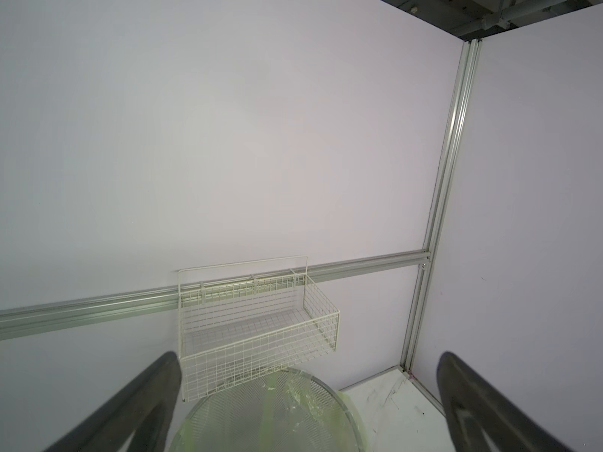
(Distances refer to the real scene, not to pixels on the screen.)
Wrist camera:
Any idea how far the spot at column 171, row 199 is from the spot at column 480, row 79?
77.8 cm
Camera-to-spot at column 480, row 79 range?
63.4 cm
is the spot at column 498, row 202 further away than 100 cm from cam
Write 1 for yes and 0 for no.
0
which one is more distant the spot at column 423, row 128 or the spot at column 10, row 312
The spot at column 423, row 128
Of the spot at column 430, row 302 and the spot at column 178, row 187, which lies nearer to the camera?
The spot at column 178, row 187
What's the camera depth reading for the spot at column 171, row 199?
45.1 cm
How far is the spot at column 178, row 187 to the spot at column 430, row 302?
78.5 cm
